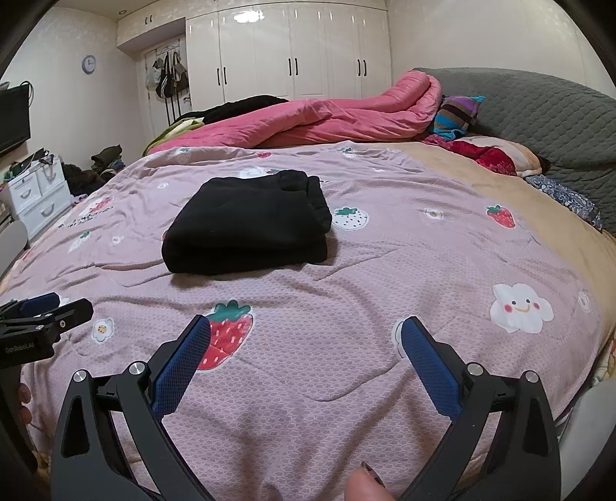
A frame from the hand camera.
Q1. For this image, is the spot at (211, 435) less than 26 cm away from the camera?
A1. yes

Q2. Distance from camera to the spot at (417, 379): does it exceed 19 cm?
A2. no

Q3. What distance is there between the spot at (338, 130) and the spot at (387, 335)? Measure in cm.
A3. 102.3

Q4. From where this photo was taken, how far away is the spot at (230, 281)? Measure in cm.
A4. 24.3

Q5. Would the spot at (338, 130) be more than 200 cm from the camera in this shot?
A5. no

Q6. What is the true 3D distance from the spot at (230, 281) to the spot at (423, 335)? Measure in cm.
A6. 20.4

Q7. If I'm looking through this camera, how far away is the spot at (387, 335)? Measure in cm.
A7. 15.6

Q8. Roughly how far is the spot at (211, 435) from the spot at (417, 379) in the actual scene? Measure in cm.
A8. 13.7

